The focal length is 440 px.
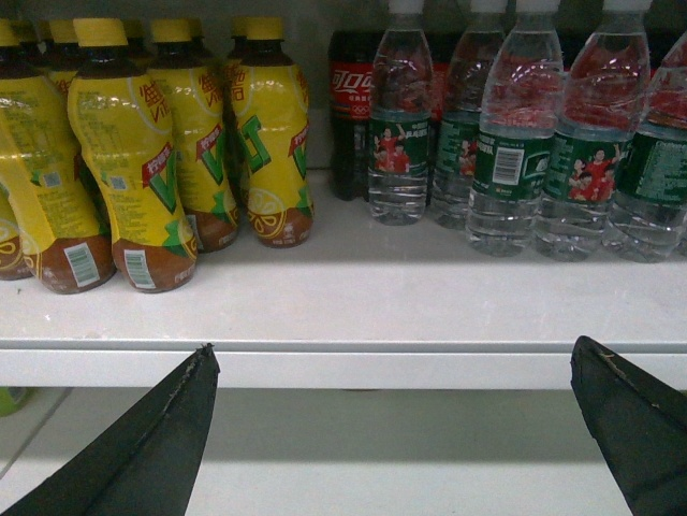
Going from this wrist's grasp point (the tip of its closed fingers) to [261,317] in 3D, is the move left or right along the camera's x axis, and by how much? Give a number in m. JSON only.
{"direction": "left", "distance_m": 0.080}

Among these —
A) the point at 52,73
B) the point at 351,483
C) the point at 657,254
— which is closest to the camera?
the point at 52,73

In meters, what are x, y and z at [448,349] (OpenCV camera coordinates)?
(0.069, 0.059, 0.316)

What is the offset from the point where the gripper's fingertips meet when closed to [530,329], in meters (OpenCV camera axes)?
(0.126, 0.023, 0.227)

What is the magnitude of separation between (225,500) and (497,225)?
1.334 ft

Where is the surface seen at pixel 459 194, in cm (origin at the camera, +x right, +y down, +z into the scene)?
(11.0, -7.8, 44.8)

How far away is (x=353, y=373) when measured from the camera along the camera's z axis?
313 millimetres

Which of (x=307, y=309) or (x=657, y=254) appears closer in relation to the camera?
(x=307, y=309)

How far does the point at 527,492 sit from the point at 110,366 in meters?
0.44

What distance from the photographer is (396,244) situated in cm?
44.3

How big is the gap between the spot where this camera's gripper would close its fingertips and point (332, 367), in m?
0.22

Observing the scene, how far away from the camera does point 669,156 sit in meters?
0.35

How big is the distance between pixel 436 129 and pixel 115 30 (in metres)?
0.29

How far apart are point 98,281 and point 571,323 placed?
0.39 m

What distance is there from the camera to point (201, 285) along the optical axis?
37.6 centimetres

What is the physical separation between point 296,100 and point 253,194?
9.5 cm

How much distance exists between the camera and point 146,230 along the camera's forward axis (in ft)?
1.09

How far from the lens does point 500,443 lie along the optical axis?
531 mm

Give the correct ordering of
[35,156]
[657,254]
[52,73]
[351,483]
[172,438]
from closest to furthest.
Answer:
[172,438], [35,156], [52,73], [657,254], [351,483]

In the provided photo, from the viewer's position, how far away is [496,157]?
1.222 ft

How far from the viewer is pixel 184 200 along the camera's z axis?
390 millimetres

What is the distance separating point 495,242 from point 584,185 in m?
0.09

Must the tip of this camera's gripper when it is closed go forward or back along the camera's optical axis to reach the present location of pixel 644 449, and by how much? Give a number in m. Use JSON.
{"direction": "back", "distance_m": 0.020}

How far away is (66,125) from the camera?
1.025 ft

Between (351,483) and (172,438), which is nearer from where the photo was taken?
(172,438)

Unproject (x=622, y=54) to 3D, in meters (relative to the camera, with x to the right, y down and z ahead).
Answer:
(0.205, -0.164, 0.327)

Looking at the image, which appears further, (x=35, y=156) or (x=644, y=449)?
(x=35, y=156)
